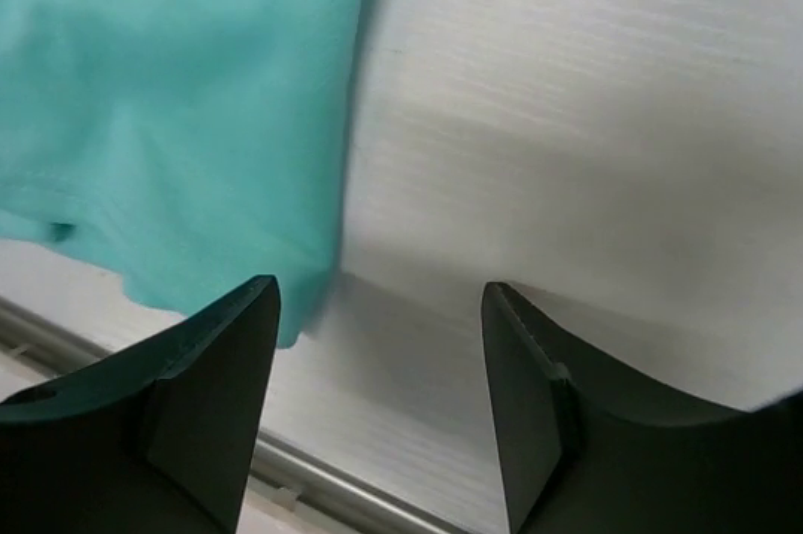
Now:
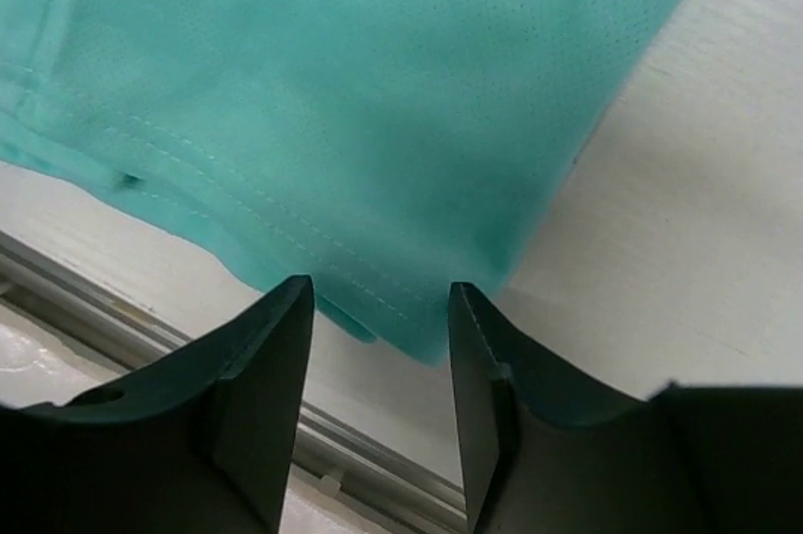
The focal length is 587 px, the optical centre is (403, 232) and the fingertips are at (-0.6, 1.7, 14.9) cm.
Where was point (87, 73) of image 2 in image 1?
out of view
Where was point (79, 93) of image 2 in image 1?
out of view
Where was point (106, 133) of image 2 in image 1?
[23, 191]
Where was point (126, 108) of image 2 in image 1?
[32, 167]
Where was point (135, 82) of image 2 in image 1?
[32, 145]
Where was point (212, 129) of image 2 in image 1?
[101, 169]
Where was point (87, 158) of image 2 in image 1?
[12, 215]
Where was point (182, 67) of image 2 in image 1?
[62, 124]
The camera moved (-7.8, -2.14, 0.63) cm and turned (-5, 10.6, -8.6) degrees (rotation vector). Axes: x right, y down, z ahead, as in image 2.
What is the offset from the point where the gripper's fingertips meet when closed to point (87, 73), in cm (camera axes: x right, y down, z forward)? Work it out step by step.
Same point in image 1: out of view, so can't triangulate
Depth by eye ≈ 15.2 cm
Right of the camera = (x − centre x) × depth / focal length = (87 − 403) × 15.2 / 587 = -8.2 cm
Down from the camera = (y − centre y) × depth / focal length = (73 − 232) × 15.2 / 587 = -4.1 cm
Offset = (right, down, depth) − fingertips = (-8.2, -4.1, 15.2) − (-0.6, 1.7, 14.9) = (-7.6, -5.8, 0.3) cm
Would the fingertips close on that exact spot? no
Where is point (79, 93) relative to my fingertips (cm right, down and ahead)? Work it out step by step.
Same point in image 1: out of view, so can't triangulate
Depth by eye ≈ 15.4 cm
Right of the camera = (x − centre x) × depth / focal length = (79 − 403) × 15.4 / 587 = -8.5 cm
Down from the camera = (y − centre y) × depth / focal length = (93 − 232) × 15.4 / 587 = -3.6 cm
Offset = (right, down, depth) − fingertips = (-8.5, -3.6, 15.4) − (-0.6, 1.7, 14.9) = (-7.9, -5.3, 0.5) cm
Would the fingertips close on that exact spot? no
